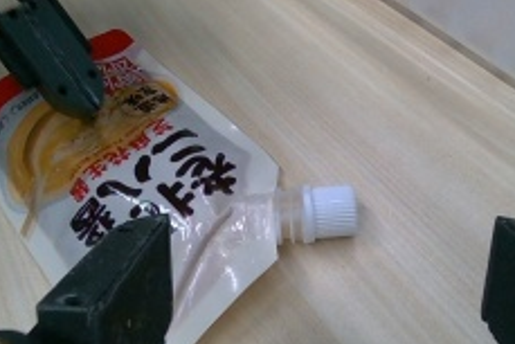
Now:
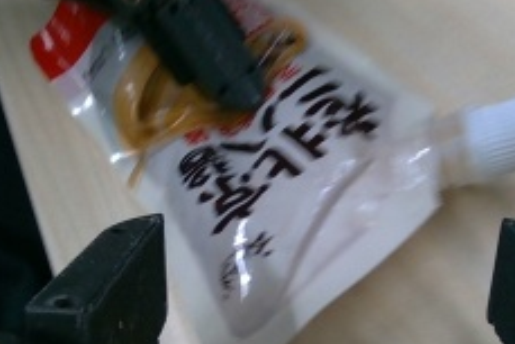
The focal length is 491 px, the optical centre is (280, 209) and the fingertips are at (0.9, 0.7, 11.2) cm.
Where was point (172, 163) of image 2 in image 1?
[62, 218]
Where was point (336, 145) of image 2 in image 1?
[202, 201]
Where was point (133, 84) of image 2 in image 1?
[22, 136]
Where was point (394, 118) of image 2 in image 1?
[249, 173]
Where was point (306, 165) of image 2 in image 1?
[181, 220]
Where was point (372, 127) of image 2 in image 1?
[231, 181]
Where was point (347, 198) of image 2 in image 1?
[211, 247]
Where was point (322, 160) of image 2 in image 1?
[192, 216]
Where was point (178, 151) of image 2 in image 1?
[67, 208]
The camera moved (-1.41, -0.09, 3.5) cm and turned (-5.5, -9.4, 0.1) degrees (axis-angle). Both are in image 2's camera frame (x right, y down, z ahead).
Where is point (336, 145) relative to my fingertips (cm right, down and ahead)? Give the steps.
Same point in image 1: (202, 201)
Lens distortion: small
With the camera's turn undone = (202, 201) rotated by (5.5, 9.4, -0.1) degrees = (283, 154)
Parallax in x = 283 - 336 = -53 px
Pixels from centre = 283 - 280 = 3 px
Depth = (focal length × move right - pixels from centre × move ahead) / parallax = (491 × (-1.41) - 3 × 3.5) / (-53) = (-692.31 - 10.5) / (-53) = -702.81 / (-53) = 13.3 cm
Right of the camera = (x - centre x) × depth / focal length = (336 - 280) × 13.3 / 491 = 1.5 cm
Down from the camera = (y - centre y) × depth / focal length = (145 - 209) × 13.3 / 491 = -1.7 cm
From the fingertips = (right, down, depth) - fingertips = (1.5, -1.7, 13.3) - (0.9, 0.7, 11.2) = (0.6, -2.4, 2.1) cm
Would the fingertips close on that exact spot? no
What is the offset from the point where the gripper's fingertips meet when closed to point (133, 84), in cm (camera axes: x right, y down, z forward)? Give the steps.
Same point in image 1: (22, 136)
Lens distortion: too large to triangulate
Estimated depth ≈ 15.9 cm
Right of the camera = (x - centre x) × depth / focal length = (133 - 280) × 15.9 / 491 = -4.8 cm
Down from the camera = (y - centre y) × depth / focal length = (84 - 209) × 15.9 / 491 = -4.0 cm
From the fingertips = (right, down, depth) - fingertips = (-4.8, -4.0, 15.9) - (0.9, 0.7, 11.2) = (-5.7, -4.7, 4.7) cm
Would the fingertips close on that exact spot? no
